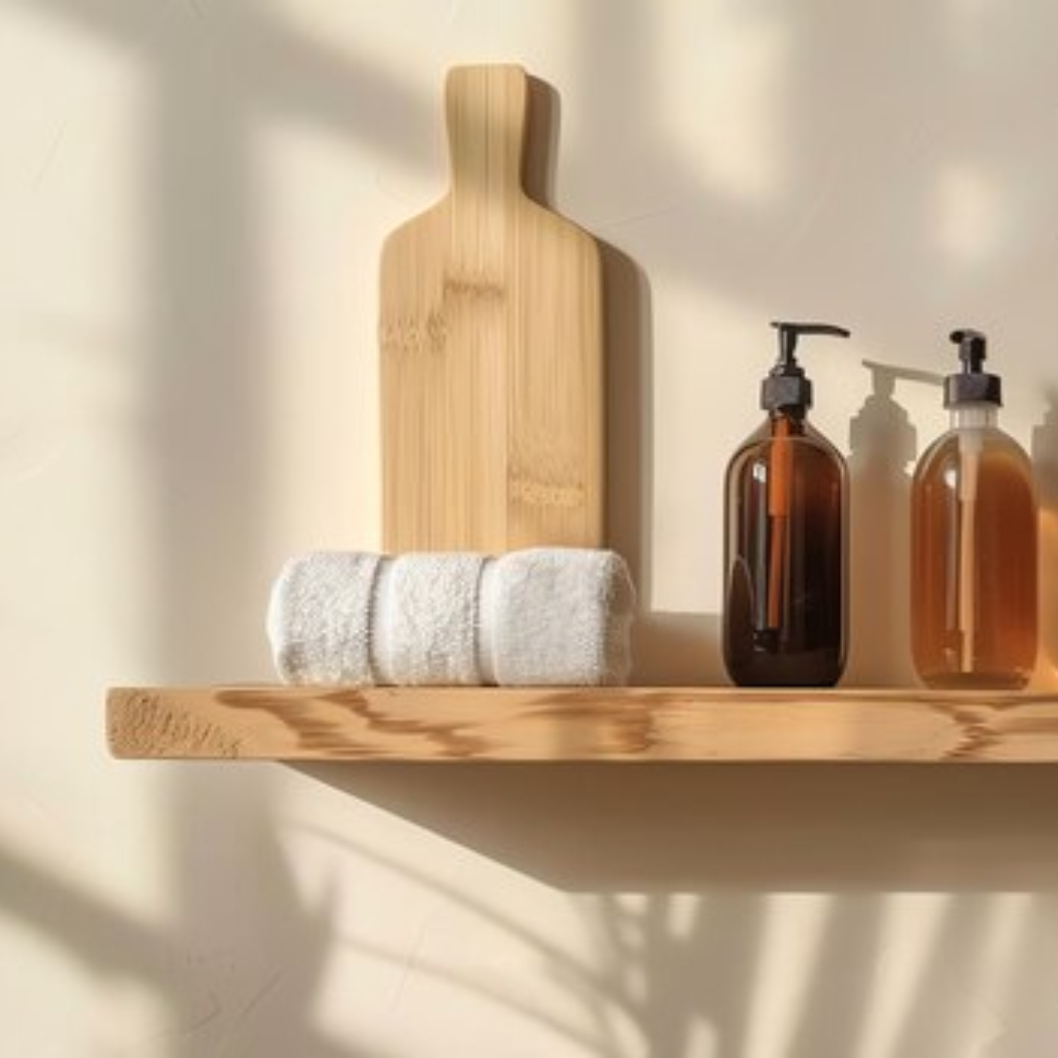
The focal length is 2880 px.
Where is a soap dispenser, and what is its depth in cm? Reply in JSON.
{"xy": [785, 538], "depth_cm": 161.9}
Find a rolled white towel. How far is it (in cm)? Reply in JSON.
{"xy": [453, 619], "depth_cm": 155.3}
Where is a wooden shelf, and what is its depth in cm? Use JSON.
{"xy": [866, 724], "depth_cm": 153.1}
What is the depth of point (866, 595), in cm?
169.3
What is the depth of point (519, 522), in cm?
167.7
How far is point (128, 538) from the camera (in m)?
1.71
